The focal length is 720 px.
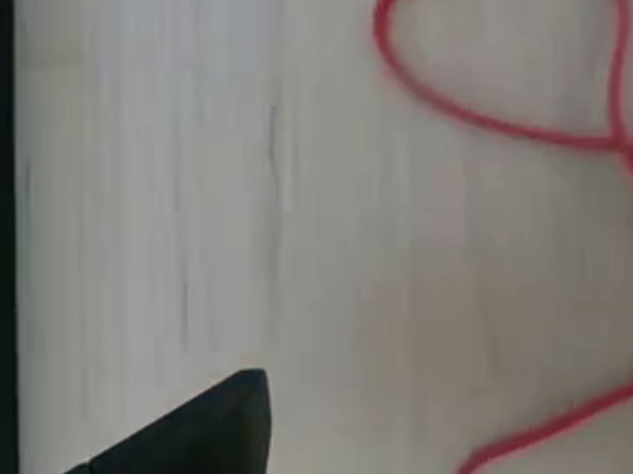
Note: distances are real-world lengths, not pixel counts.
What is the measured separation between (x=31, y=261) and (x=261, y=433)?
0.280ft

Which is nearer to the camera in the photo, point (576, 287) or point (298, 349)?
point (576, 287)

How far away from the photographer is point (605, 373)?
0.117 meters

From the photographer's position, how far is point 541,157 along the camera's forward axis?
0.119 meters

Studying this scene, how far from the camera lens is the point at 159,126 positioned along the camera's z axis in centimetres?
14.9

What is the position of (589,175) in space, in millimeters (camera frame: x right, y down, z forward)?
(46, -10, 116)

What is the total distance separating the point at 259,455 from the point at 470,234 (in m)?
0.053

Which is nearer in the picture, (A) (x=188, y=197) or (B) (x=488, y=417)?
(B) (x=488, y=417)

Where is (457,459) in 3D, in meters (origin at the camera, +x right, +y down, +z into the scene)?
(0.026, 0.041, 0.128)

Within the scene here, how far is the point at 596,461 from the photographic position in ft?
0.387

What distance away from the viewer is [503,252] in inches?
4.83

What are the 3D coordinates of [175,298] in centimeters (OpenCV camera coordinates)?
(-2.8, 1.3, 14.9)

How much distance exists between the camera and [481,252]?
0.124 metres

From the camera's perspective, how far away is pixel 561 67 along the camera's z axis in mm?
117

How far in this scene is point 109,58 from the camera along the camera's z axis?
153 millimetres

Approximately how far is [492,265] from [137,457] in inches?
2.78

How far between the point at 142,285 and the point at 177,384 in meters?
0.022

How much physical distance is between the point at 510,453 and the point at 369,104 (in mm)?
68

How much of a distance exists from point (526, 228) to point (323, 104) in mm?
44

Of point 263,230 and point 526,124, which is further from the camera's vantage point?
point 263,230

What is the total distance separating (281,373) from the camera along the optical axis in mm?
141
